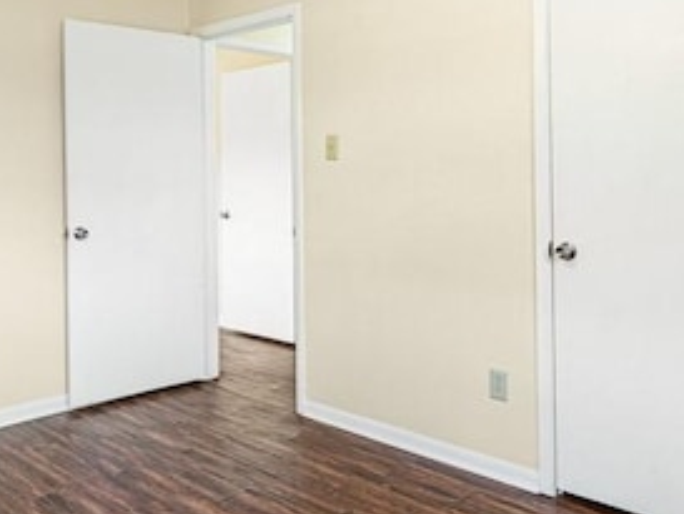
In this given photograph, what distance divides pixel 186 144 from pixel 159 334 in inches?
44.3

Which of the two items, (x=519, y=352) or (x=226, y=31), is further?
(x=226, y=31)

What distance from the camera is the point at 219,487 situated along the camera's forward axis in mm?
3011

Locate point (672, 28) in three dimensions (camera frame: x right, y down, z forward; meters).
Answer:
(1.12, -0.79, 2.53)

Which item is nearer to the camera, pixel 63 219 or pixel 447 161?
pixel 447 161

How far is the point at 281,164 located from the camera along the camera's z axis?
5399 mm

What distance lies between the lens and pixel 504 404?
10.2 ft

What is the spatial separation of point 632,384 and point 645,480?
0.33 metres

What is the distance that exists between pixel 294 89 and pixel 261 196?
1.92 meters

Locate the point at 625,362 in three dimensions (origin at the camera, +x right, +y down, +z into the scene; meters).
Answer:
(1.01, 0.36, 2.76)

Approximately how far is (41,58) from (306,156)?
149 cm

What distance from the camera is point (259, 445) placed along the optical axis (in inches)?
137

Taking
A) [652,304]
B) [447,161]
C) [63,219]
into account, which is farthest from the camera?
[63,219]

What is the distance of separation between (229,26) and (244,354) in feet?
7.55

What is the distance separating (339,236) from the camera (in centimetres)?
364

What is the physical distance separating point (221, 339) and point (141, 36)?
2.53 m

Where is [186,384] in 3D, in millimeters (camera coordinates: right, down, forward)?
(-941, 747, 4414)

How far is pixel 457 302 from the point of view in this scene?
10.5 ft

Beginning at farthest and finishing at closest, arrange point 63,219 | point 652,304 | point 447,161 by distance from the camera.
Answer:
point 63,219, point 447,161, point 652,304

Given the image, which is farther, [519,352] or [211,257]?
[211,257]

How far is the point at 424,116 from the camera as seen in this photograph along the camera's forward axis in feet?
10.6

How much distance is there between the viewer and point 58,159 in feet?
12.5

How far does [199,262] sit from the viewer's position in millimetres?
4384
